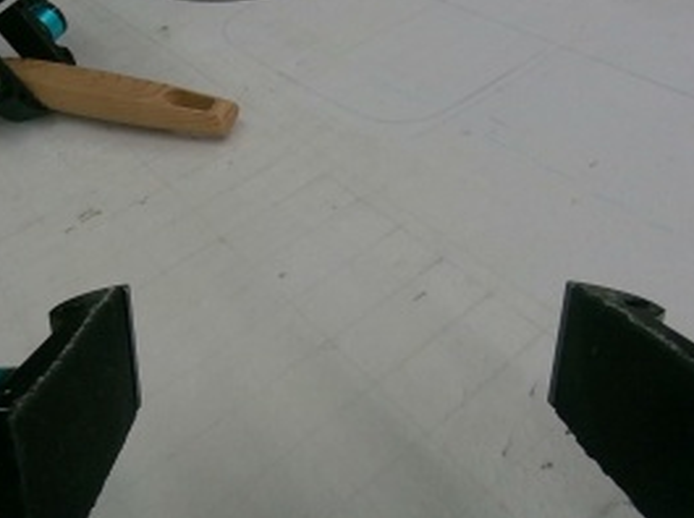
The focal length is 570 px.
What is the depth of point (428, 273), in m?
0.179
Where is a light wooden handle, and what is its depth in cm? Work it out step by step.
Pixel: (79, 92)
Edges: (115, 122), (123, 76)
Span in the image = sqrt((123 - 115)^2 + (122 - 76)^2) = 47 px
True span: about 2.0 cm
Distance = focal length * true span / span in the image = 570 * 2.0 / 47 = 24.3 cm
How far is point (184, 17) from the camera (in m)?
0.316
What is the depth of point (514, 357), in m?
0.157
